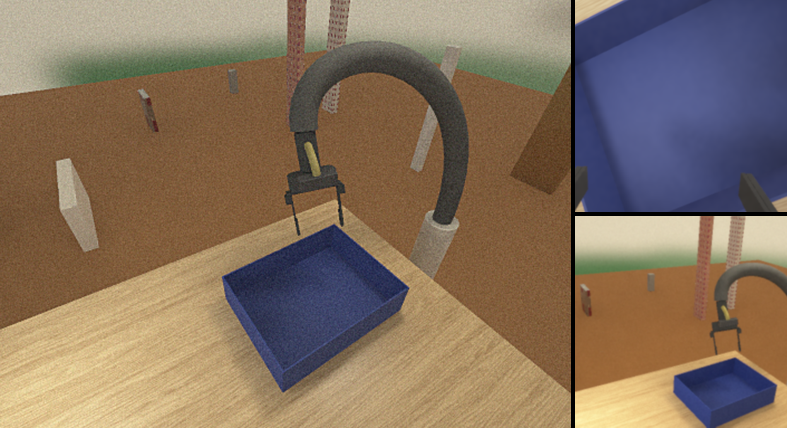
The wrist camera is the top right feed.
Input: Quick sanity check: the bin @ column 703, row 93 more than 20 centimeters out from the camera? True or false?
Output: True.
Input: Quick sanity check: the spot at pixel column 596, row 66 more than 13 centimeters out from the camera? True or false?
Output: True.
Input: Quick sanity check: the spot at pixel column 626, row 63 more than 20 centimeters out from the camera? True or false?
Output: True.
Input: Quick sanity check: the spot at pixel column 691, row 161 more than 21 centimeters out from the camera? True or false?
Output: True.
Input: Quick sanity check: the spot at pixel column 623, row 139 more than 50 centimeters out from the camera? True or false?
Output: False.
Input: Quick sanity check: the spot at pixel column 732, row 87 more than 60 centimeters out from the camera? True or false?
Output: False.
